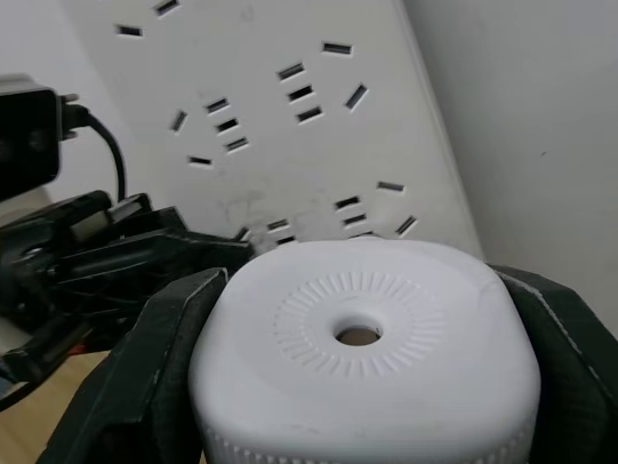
**Estimate the real-world distance between the surface at (452, 401) and the mosquito repellent heater at (358, 366). (in millimetres)**
16 millimetres or so.

**Next, the distance between the surface at (117, 31) and the surface at (248, 8). (in millimetres)**
That's roughly 37 millimetres.

**What is the true 3D distance from the surface at (540, 82) to the surface at (203, 213)? (in millimetres)**
About 119 millimetres apart.

